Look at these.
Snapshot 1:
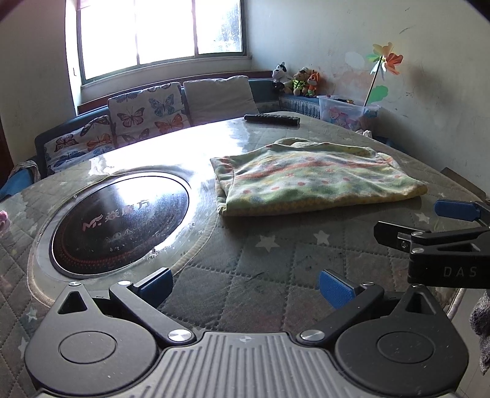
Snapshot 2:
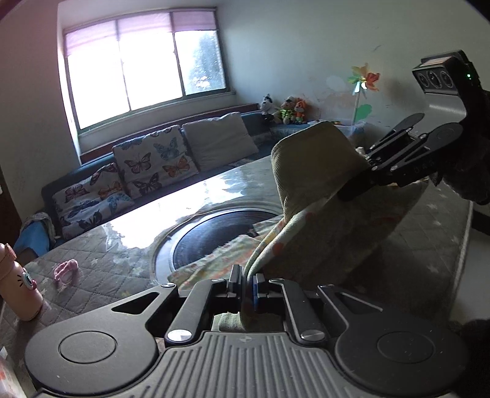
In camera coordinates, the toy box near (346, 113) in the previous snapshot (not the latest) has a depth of 137 centimeters.
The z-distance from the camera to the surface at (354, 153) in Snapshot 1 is 37 centimeters.
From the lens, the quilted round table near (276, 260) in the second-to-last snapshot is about 21 centimeters away.
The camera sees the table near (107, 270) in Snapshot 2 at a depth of 36 centimeters.
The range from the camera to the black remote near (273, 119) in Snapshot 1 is 61 centimeters.
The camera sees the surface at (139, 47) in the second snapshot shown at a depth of 195 centimeters.
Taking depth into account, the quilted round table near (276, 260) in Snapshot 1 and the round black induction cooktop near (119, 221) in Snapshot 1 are 21 centimeters apart.
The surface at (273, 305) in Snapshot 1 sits 17 centimeters from the camera.
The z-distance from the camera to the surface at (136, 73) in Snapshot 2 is 208 centimeters.
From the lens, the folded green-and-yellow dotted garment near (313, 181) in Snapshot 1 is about 28 centimeters away.
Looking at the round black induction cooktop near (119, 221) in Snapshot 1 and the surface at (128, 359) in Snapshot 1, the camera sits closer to the surface at (128, 359) in Snapshot 1.
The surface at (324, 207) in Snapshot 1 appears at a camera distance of 26 centimeters.
